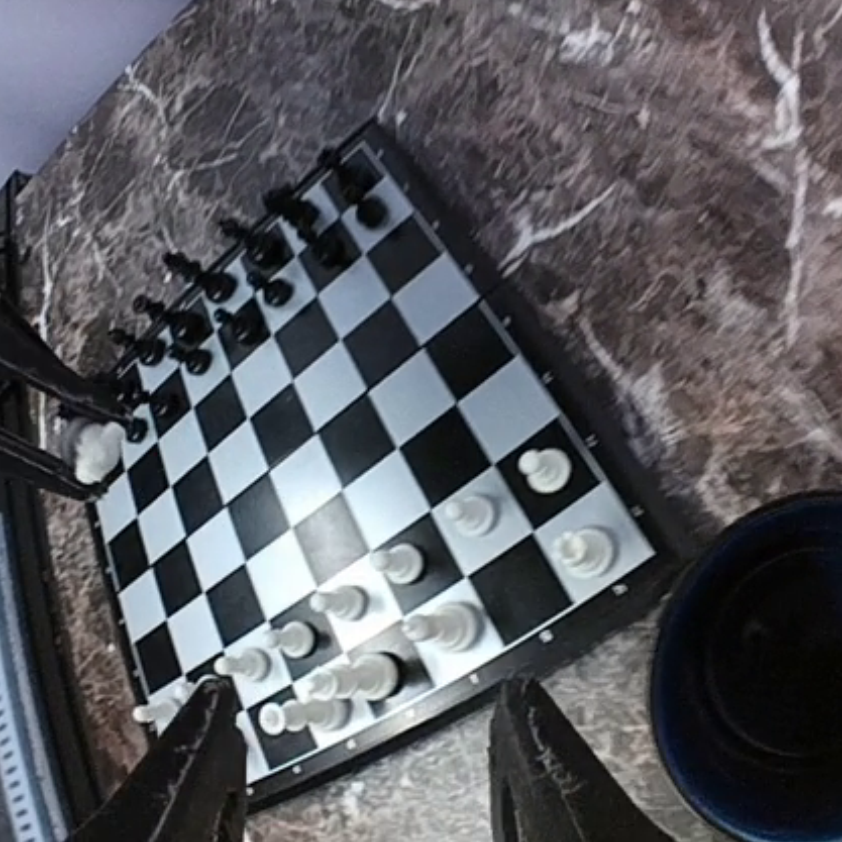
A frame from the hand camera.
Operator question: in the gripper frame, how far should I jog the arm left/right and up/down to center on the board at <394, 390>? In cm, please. right by 1.2 centimetres / down by 5.4 centimetres
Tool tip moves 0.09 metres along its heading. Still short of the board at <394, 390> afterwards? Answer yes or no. yes
